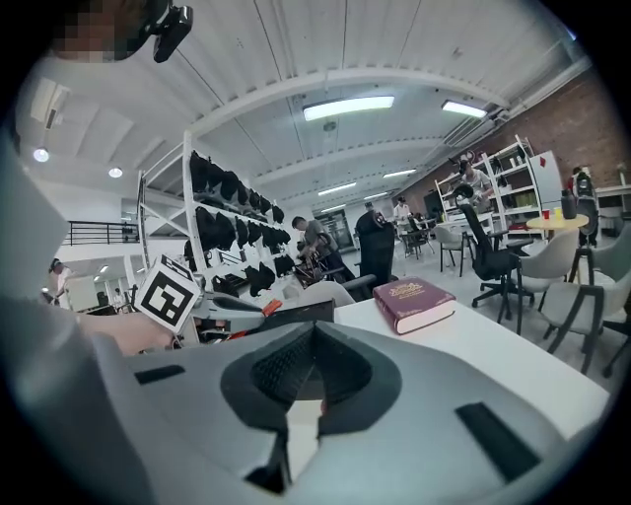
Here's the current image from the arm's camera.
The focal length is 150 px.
Point column 319, row 206 sits 4.43 metres from the camera.
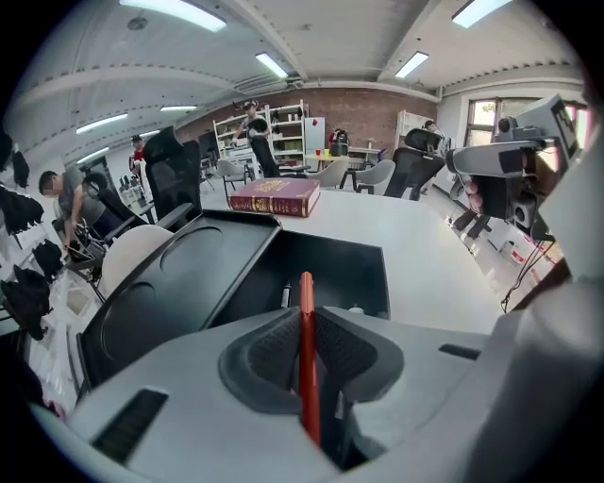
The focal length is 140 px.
Point column 378, row 137 sits 3.26 metres from the camera.
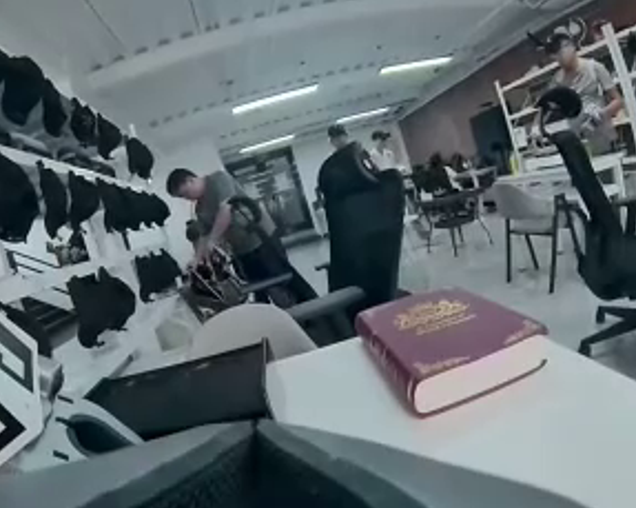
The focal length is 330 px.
Point column 291, row 114 sits 4.34 metres from the camera.
